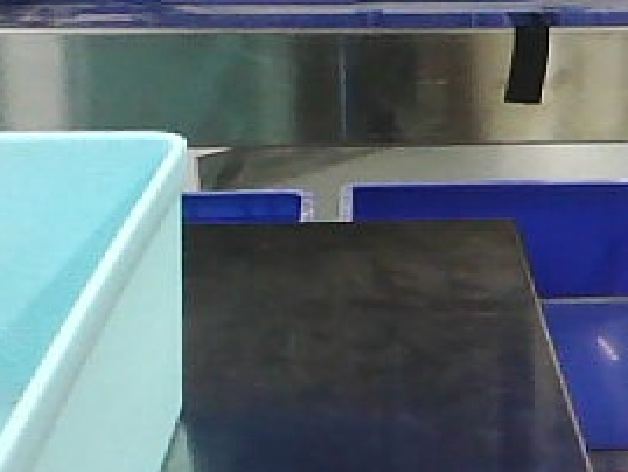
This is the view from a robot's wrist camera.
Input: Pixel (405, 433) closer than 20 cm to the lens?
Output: no
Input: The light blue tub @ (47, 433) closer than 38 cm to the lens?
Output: yes
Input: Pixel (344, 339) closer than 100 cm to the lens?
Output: yes
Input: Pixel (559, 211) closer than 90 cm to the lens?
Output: no
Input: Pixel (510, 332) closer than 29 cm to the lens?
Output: no
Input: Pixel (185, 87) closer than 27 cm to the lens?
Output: no
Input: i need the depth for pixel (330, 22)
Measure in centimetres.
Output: 58.1
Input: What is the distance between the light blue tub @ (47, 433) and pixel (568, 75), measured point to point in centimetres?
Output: 36.9
